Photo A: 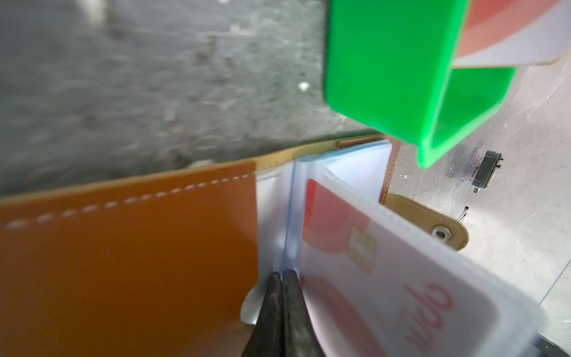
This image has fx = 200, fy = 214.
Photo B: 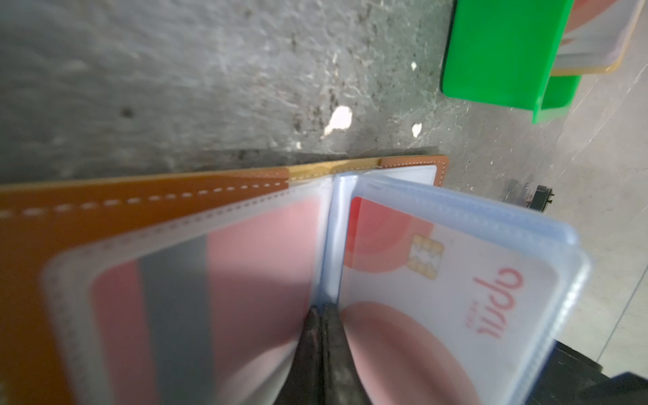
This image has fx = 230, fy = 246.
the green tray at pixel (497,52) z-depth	0.089 m
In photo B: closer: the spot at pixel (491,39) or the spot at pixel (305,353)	the spot at pixel (305,353)
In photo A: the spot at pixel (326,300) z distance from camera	0.081 m
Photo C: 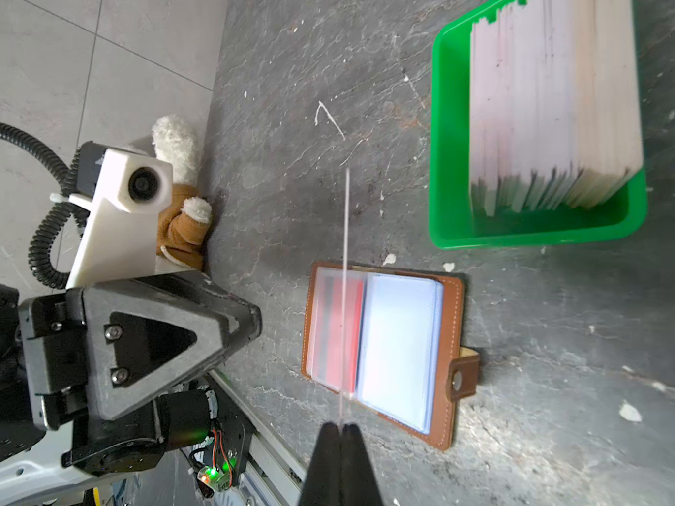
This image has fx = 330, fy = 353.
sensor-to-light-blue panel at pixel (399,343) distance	0.240 m
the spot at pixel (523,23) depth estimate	0.158 m
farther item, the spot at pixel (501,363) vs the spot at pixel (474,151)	the spot at pixel (501,363)
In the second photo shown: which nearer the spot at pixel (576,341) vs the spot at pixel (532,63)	the spot at pixel (532,63)
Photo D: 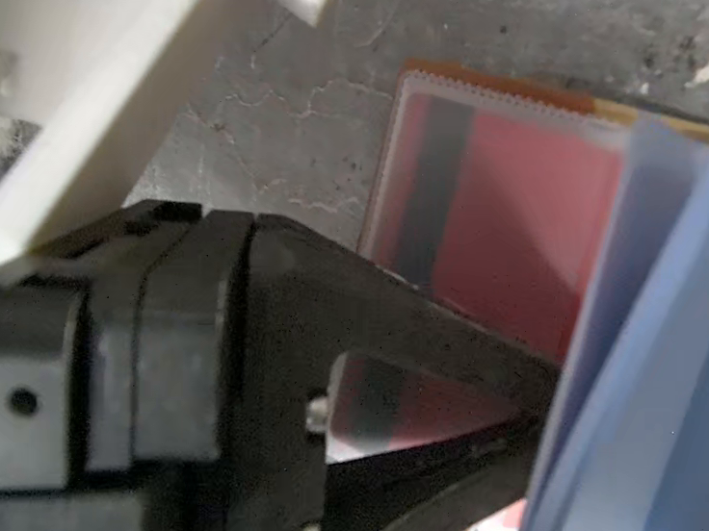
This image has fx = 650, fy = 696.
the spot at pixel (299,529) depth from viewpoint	0.109 m
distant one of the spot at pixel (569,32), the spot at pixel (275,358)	the spot at pixel (569,32)
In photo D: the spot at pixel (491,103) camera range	0.154 m
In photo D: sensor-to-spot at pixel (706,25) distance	0.121 m
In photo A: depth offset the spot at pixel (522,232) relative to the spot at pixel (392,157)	0.350 m
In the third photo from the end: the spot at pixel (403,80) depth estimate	0.094 m
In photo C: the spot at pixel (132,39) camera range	0.600 m
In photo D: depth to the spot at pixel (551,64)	0.146 m
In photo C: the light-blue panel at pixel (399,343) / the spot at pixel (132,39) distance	0.695 m
